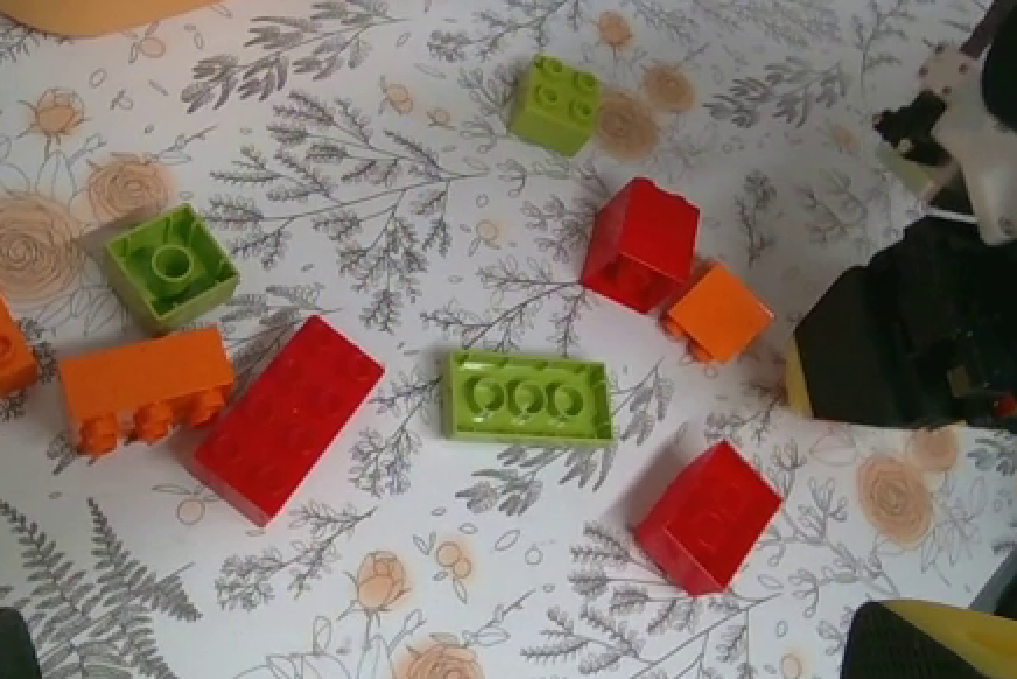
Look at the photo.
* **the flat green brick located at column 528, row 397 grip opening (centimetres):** 3
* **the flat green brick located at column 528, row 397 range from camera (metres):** 0.34
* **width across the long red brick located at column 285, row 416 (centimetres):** 3
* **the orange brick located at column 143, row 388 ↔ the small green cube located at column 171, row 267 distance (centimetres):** 5
